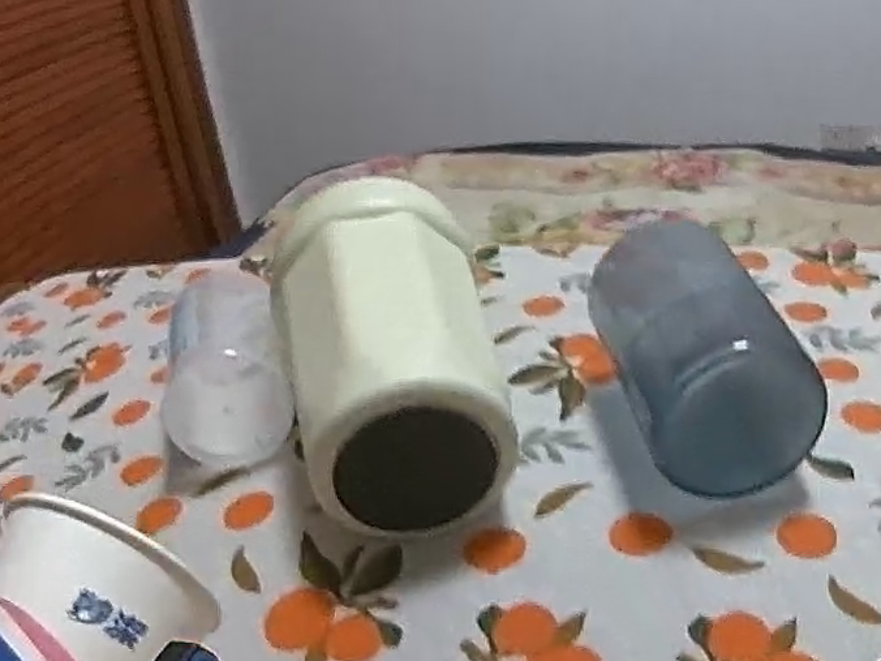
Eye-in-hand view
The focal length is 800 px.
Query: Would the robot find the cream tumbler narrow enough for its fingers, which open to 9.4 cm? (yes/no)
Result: yes
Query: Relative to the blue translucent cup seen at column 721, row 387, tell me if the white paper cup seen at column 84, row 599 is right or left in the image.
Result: left
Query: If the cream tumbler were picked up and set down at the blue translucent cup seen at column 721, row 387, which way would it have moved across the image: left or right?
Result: right
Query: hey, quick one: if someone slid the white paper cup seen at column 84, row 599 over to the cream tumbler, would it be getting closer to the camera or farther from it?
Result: farther
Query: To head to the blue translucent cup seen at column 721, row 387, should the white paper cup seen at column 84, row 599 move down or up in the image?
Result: up
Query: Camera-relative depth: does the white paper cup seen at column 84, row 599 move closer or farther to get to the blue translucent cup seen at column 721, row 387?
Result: farther
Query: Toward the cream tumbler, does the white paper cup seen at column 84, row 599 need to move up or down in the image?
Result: up
